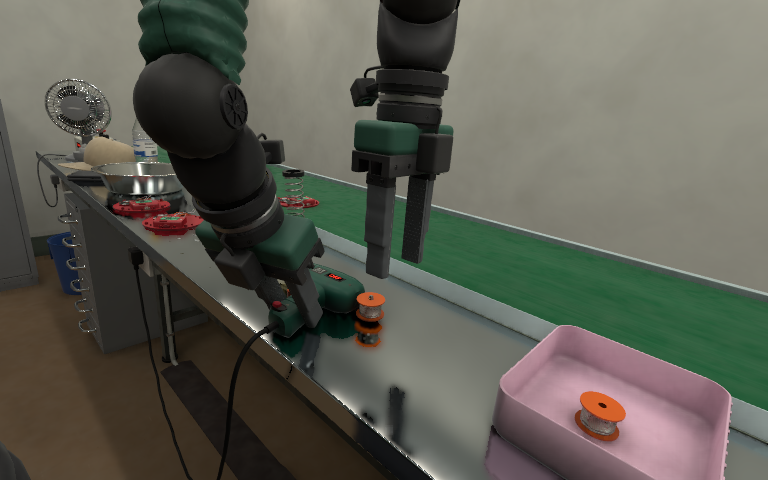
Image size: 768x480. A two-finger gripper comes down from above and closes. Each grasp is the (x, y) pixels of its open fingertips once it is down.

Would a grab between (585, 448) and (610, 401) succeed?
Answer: Yes

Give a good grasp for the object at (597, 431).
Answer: [[563, 406], [634, 439]]

